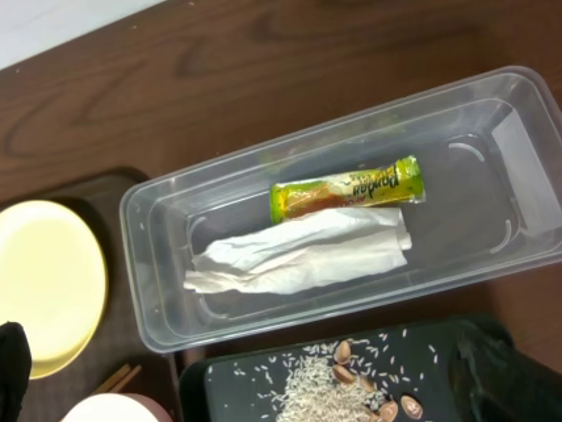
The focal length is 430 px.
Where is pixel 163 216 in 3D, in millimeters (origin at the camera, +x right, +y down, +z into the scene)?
(-110, 5, 388)

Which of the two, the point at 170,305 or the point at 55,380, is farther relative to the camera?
the point at 55,380

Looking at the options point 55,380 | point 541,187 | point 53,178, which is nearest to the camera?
point 541,187

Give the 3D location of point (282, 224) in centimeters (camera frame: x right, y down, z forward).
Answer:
(0.1, 1.1, 37.4)

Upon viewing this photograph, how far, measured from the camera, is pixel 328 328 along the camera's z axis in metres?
0.389

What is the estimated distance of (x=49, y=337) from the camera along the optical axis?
42.9 centimetres

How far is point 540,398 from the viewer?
73 millimetres

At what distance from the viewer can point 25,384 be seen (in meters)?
0.091

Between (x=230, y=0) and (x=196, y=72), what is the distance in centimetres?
8.9

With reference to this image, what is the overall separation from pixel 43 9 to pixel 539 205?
0.511 meters

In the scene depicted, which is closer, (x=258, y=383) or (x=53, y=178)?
(x=258, y=383)

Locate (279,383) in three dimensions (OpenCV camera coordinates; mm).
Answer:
(-3, 155, 387)

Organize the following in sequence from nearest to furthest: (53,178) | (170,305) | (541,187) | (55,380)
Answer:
(541,187), (170,305), (55,380), (53,178)

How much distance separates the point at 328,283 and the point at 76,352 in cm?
25.8

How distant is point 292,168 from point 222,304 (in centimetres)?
14.2

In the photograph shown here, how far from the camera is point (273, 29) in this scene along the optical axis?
445 mm

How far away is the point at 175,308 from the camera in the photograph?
0.385m

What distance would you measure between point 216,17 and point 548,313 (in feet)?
1.374

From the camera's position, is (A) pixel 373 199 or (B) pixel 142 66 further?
(B) pixel 142 66

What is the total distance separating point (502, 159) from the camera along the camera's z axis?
37.2cm

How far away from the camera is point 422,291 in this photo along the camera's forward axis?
37.0 centimetres

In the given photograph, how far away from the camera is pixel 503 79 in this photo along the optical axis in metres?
0.307

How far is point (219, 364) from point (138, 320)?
4.16 inches
